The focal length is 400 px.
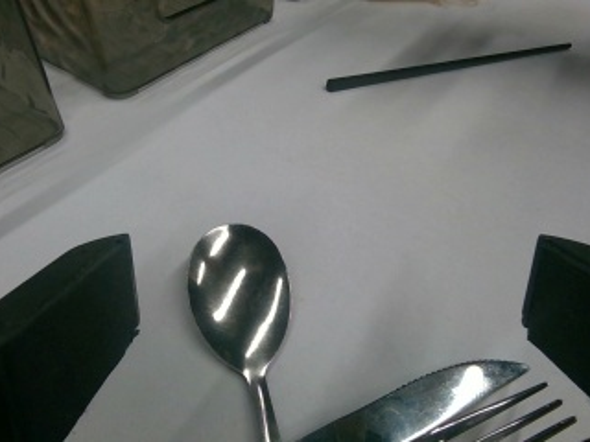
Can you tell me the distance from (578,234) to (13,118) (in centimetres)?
25.9

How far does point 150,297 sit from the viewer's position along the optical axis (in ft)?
0.464

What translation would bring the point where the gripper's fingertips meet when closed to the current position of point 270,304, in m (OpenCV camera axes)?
(-0.018, 0.021, 0.024)

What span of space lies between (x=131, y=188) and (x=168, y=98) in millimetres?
69

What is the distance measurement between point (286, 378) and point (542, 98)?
264mm

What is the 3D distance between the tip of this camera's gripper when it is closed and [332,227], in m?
0.061

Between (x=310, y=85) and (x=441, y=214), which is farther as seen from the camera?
(x=310, y=85)

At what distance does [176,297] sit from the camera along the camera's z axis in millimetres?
143

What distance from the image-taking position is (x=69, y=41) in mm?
201

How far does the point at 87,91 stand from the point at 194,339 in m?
0.156

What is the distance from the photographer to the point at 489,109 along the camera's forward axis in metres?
0.256

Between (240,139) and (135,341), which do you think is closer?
(135,341)

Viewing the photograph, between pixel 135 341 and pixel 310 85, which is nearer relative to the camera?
pixel 135 341

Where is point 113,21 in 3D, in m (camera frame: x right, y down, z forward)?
(-0.085, -0.093, 0.185)

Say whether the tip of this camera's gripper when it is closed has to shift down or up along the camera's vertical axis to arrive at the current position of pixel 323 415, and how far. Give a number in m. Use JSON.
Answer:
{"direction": "down", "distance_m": 0.053}

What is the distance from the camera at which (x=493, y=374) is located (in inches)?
5.39

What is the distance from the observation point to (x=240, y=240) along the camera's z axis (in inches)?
5.77

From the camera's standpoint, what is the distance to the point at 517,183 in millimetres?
211

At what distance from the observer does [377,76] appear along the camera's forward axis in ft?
0.841

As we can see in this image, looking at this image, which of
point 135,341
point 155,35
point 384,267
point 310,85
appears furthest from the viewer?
point 310,85

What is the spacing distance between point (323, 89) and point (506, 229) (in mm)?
131

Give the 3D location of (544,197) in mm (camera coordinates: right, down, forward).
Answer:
(129, -12, 206)

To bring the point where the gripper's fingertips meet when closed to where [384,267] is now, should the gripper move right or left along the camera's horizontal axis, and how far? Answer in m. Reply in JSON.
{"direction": "right", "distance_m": 0.027}

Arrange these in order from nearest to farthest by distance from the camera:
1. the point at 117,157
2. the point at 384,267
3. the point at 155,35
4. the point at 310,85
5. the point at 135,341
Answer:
the point at 135,341, the point at 384,267, the point at 117,157, the point at 155,35, the point at 310,85

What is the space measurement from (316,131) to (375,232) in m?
0.072

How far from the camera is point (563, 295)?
7.4 cm

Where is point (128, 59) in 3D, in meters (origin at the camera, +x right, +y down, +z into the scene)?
(-0.085, -0.082, 0.202)
